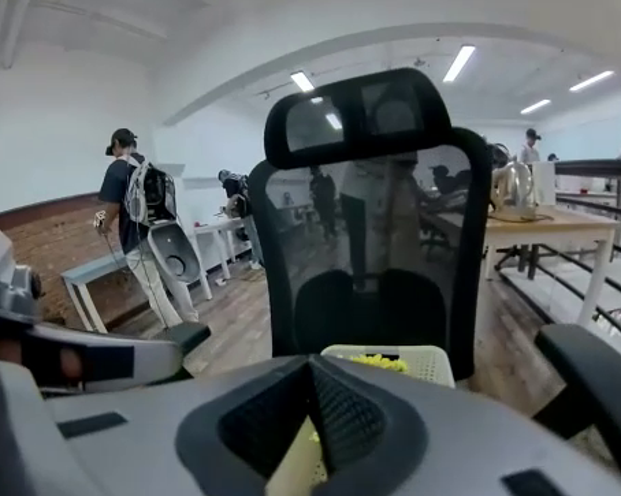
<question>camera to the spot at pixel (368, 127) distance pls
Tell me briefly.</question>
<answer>That's 14.9 inches.</answer>
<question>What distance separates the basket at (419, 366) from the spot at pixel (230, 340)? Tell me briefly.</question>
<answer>Just about 53.8 inches.</answer>
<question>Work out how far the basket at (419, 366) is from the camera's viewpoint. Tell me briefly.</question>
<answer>It's roughly 14.2 inches from the lens.</answer>
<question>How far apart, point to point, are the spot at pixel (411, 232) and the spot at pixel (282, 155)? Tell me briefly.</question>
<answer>The distance is about 12.3 inches.</answer>
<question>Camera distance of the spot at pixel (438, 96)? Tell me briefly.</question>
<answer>Roughly 11.3 inches from the viewpoint.</answer>
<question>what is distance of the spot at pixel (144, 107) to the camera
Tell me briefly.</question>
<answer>The camera is 69.3 inches from the spot at pixel (144, 107).</answer>
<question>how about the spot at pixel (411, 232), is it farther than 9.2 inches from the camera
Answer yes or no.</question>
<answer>Yes</answer>
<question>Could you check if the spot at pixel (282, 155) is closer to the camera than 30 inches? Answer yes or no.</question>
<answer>Yes</answer>
